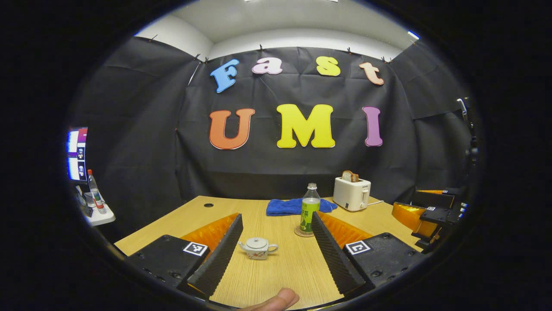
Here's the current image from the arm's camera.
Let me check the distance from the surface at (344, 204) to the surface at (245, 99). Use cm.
90.0

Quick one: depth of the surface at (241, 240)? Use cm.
35.0

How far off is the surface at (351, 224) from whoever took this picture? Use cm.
41.4

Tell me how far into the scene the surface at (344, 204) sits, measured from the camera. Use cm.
56.0

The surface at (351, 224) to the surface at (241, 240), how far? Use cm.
41.1

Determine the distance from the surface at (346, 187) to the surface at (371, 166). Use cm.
33.8

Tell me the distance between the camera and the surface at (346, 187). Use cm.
56.7

